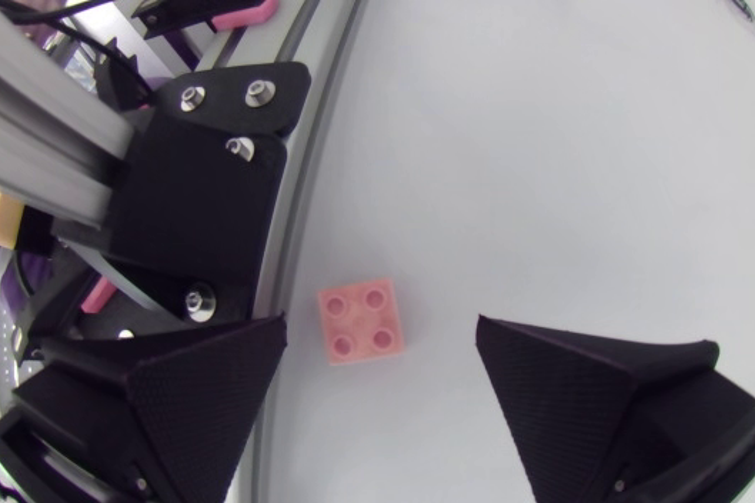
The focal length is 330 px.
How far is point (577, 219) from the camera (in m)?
0.150
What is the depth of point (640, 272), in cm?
14.0
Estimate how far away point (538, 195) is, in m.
0.154
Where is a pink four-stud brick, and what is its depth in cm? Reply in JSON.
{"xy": [358, 307], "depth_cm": 13.0}
